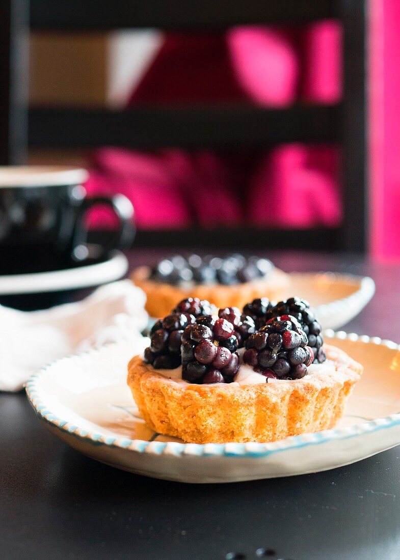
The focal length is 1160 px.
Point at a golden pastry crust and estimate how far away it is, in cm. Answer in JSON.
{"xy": [243, 403], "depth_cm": 46.4}
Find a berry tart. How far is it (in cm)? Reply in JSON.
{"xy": [240, 373], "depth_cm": 47.2}
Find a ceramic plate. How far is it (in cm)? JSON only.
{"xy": [332, 296], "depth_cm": 68.7}
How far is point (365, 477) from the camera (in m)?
0.45
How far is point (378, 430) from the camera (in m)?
0.43
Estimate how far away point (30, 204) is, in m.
0.70
